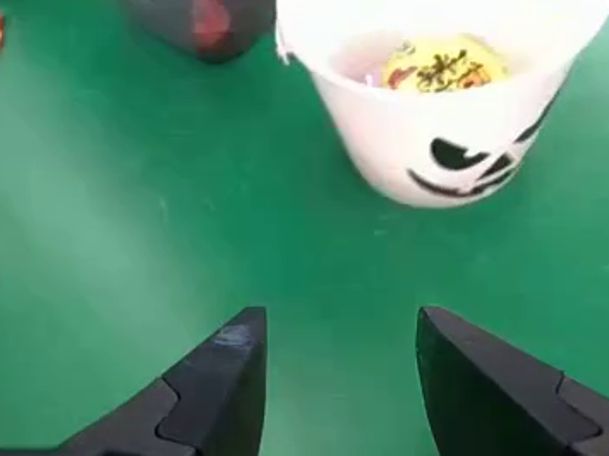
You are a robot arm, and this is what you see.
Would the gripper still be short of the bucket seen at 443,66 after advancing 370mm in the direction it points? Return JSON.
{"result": false}

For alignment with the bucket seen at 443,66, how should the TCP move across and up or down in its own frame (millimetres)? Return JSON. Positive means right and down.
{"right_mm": 67, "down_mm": -38}

